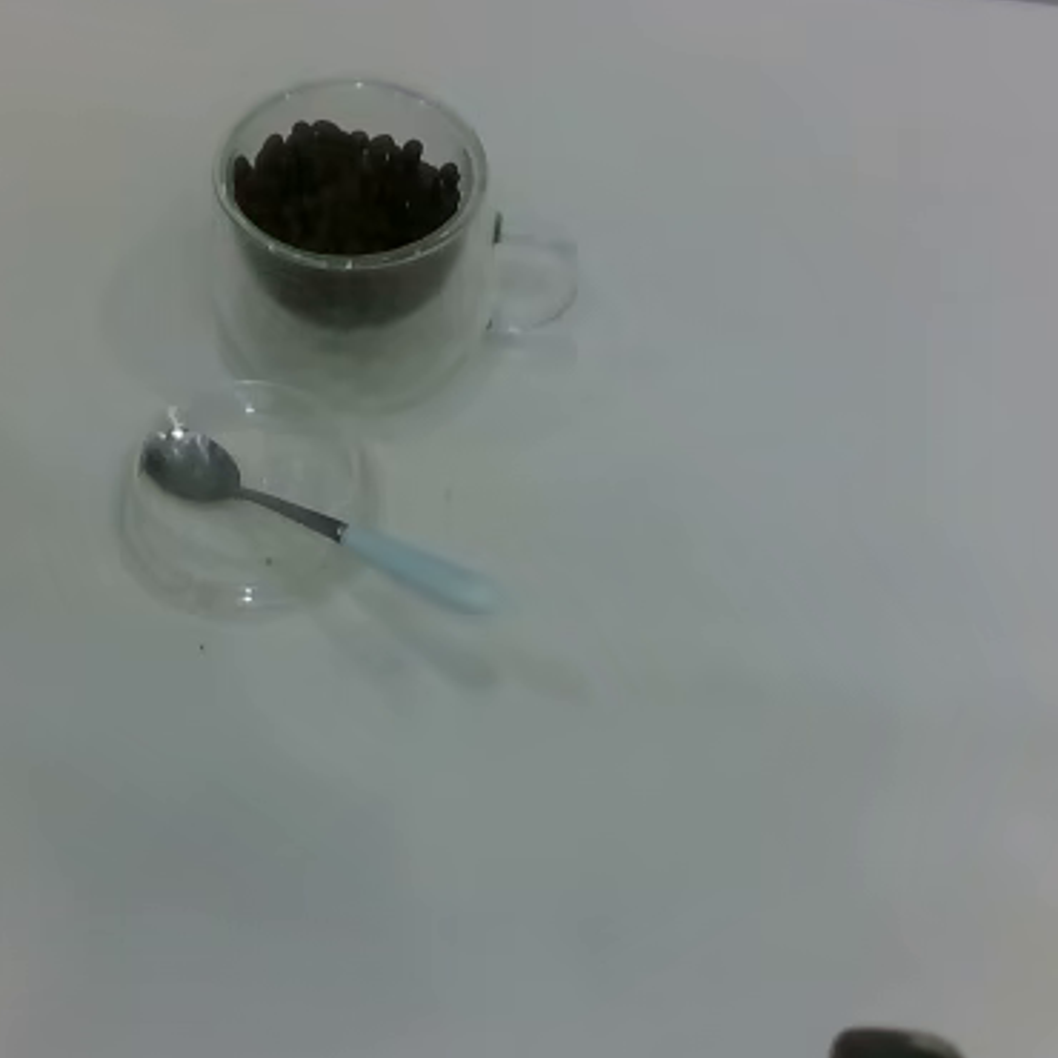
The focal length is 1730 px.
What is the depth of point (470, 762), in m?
0.53
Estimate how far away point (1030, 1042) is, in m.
0.48
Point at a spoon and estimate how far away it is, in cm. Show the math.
Position in the image: (181, 458)
Opposite edges: (147, 438), (472, 613)
Apparent span = √((472 - 147)² + (613 - 438)²) = 369 px
True span ≈ 12.6 cm
Distance = focal length · true span / apparent span = 1730 · 12.6 / 369 = 59.1 cm
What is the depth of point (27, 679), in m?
0.54
